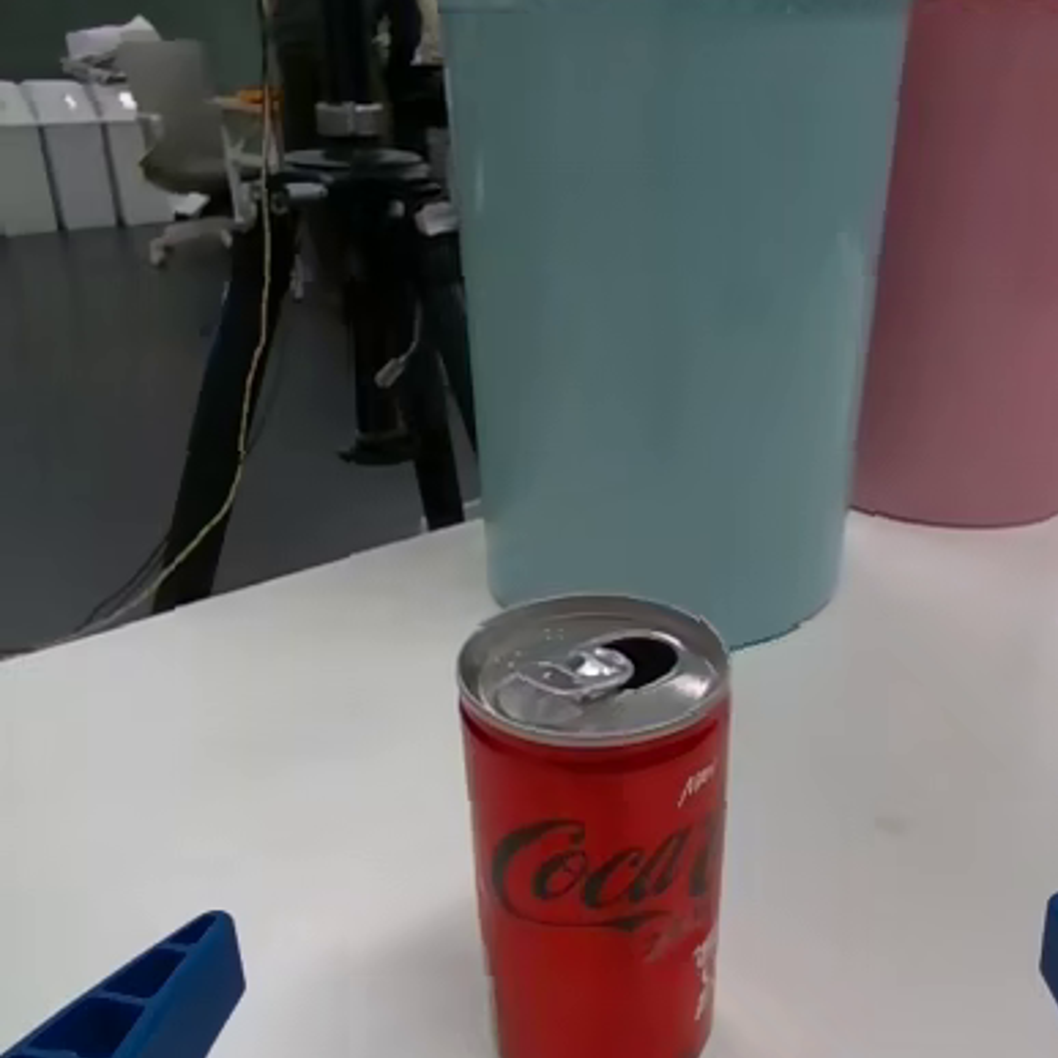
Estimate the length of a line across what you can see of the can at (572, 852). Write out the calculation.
Actual size ~ 4.8 cm
Edges: (477, 852), (720, 852)
Size in pixels = 720 - 477 = 243 px
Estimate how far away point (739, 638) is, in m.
0.408
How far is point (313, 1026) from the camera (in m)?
0.253
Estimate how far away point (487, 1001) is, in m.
0.259
